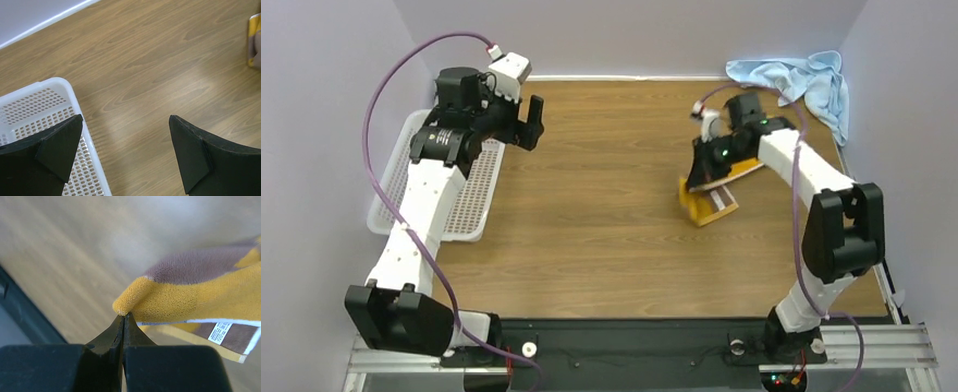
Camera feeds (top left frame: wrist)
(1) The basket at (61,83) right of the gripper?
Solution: No
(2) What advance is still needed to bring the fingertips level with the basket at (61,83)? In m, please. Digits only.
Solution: 0.158
